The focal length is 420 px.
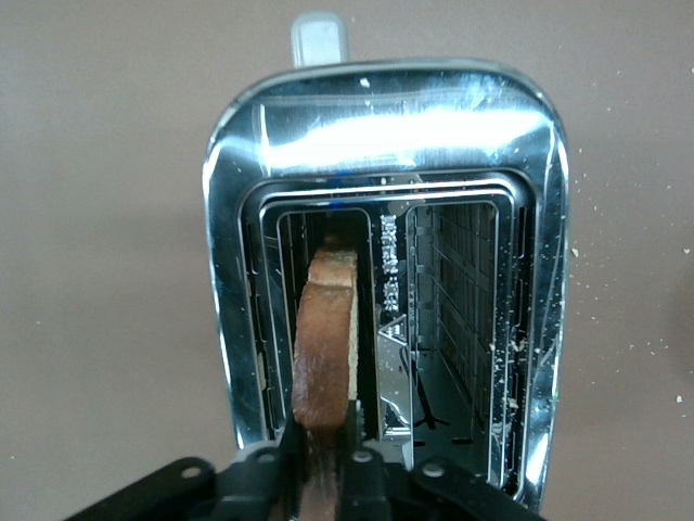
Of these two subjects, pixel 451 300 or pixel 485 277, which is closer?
pixel 485 277

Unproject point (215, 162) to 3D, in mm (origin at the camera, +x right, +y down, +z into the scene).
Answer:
(-51, -39, 159)

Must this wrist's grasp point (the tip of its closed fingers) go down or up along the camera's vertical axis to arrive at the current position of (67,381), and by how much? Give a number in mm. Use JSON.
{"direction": "down", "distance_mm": 44}

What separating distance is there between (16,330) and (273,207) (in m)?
0.344

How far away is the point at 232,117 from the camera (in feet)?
0.512

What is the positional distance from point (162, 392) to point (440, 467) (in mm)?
345

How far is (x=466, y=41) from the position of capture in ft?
1.037

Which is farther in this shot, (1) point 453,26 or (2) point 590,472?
(2) point 590,472

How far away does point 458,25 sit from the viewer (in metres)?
0.313

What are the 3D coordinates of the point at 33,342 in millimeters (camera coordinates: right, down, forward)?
(-283, 69, 371)

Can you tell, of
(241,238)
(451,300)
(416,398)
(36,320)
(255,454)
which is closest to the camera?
(255,454)

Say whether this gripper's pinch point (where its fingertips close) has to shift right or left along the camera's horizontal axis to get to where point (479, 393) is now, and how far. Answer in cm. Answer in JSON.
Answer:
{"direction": "right", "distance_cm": 7.3}

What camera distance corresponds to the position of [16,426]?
39.2 cm

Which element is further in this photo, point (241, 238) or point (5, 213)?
point (5, 213)

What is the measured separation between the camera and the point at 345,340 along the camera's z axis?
0.134m

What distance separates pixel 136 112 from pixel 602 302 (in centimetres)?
42.2

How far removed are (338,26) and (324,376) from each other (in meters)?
0.161

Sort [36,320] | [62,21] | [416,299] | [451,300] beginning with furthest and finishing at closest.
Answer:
[36,320], [62,21], [416,299], [451,300]

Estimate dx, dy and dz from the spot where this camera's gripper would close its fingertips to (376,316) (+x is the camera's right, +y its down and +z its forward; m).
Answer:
(0.021, -0.041, 0.013)

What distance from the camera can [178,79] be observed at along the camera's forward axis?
31.8 cm

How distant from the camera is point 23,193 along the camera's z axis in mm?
338

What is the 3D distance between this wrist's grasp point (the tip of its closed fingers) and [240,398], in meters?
0.043

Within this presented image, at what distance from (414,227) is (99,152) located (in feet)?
0.937

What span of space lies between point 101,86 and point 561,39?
1.157 feet

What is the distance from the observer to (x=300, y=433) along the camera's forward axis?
0.448ft

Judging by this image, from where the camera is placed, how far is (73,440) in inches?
15.62

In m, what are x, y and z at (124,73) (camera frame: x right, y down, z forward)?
(-0.172, -0.146, 0.317)
